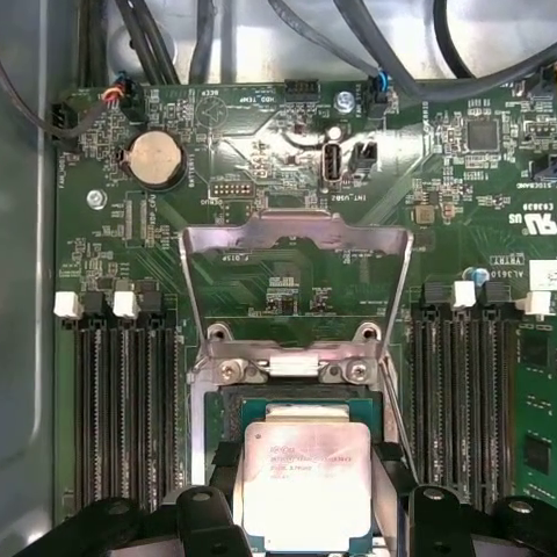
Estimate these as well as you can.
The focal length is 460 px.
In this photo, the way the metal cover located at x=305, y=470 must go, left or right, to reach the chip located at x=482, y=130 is right.
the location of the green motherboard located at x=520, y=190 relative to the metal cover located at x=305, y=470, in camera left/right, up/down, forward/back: 8.1 cm right, 9.8 cm up and 1.5 cm forward
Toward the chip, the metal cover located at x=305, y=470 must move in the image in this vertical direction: up.
